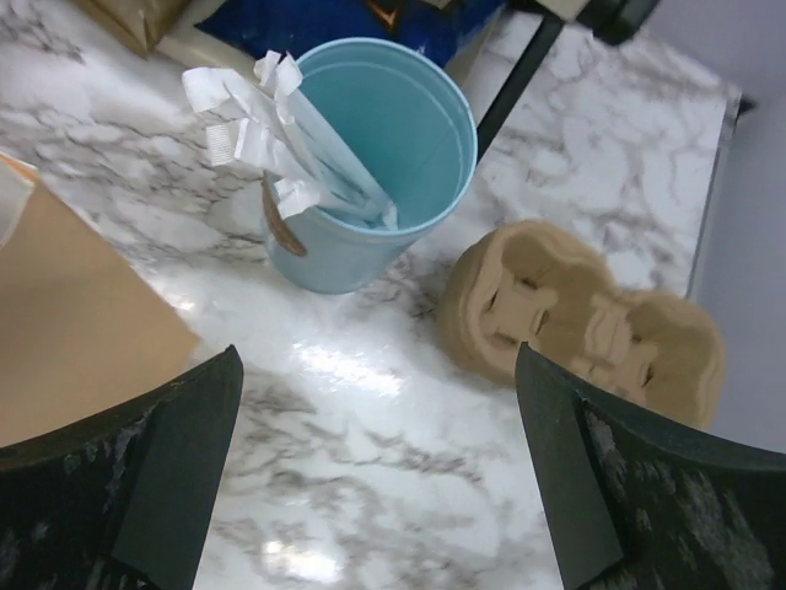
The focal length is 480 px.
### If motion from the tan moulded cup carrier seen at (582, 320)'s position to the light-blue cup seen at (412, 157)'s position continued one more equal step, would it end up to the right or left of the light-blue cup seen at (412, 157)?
left

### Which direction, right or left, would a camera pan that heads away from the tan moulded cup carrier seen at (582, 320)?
left

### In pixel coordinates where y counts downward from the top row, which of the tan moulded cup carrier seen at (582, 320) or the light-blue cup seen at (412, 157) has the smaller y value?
the light-blue cup

